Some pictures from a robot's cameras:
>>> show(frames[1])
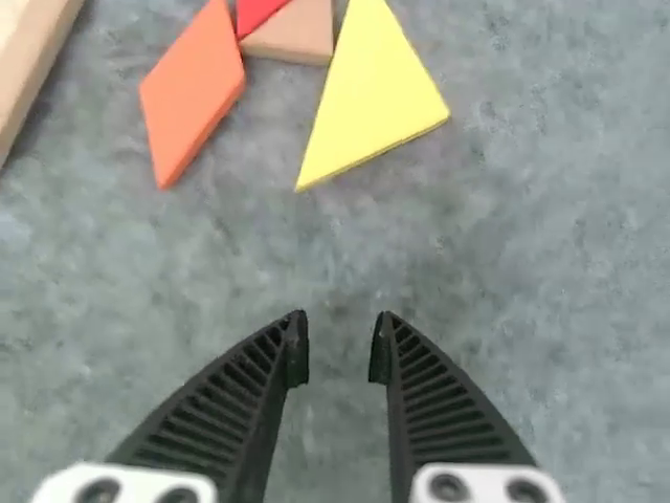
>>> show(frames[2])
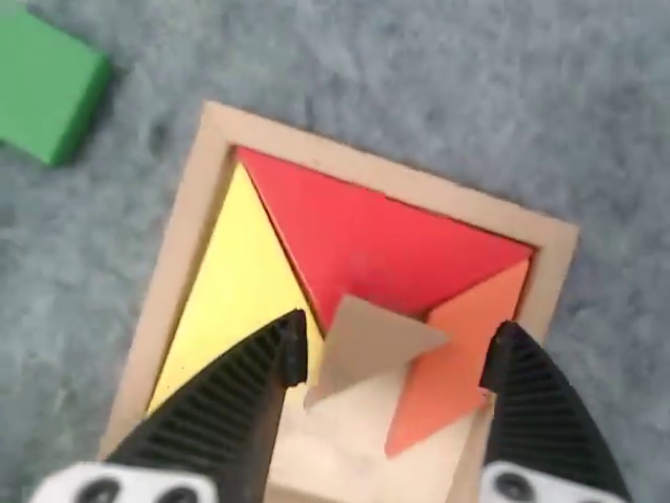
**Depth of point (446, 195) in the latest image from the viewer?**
About 14.5 centimetres

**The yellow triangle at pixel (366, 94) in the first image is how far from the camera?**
About 17.9 centimetres

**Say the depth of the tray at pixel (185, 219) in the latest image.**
About 14.3 centimetres

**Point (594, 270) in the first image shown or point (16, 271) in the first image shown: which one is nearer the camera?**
Point (16, 271) in the first image shown

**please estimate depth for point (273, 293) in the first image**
About 15.9 centimetres

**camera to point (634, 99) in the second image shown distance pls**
About 15.5 centimetres

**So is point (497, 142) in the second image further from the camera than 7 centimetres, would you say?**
Yes

